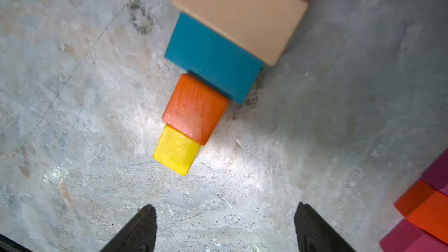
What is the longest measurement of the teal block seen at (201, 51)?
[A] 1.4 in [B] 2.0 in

[B]

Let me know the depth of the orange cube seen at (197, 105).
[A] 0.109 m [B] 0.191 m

[A]

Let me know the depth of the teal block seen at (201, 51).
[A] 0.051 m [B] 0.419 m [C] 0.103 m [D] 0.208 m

[C]

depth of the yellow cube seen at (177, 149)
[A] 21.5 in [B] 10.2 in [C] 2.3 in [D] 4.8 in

[D]

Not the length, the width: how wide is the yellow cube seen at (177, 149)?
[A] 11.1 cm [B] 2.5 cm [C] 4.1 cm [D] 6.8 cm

[B]

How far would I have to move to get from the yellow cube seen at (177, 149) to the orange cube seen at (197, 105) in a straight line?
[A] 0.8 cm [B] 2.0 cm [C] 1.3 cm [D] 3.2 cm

[D]

